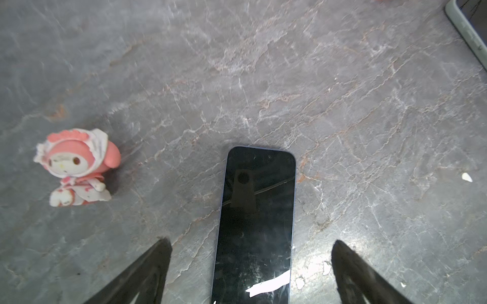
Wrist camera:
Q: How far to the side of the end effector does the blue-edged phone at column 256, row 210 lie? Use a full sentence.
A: The lateral move that lines the hand up with the blue-edged phone at column 256, row 210 is 0.01 meters right.
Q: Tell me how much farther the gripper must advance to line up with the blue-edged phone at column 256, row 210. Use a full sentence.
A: Counting only the direction the gripper points, the blue-edged phone at column 256, row 210 is ahead of the jaw tips by 0.06 meters.
